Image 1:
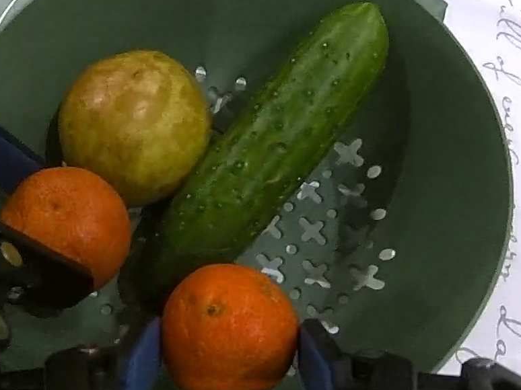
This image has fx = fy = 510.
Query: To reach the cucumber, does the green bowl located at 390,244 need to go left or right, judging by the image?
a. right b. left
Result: b
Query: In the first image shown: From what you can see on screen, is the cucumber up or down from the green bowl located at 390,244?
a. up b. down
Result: a
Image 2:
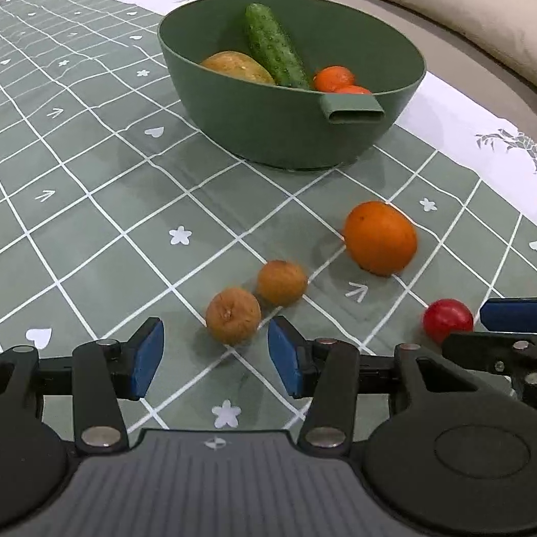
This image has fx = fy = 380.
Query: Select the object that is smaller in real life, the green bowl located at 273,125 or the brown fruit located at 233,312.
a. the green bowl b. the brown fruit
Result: b
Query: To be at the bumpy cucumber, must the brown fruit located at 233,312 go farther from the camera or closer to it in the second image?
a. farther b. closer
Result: a
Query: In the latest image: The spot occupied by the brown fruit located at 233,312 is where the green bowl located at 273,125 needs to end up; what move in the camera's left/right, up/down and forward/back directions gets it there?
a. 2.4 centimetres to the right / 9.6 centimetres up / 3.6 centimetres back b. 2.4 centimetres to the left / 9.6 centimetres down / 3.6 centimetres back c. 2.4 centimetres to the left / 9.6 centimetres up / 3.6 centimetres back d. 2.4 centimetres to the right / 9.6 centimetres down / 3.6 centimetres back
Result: b
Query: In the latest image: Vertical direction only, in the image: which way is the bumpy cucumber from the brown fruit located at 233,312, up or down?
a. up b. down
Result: a
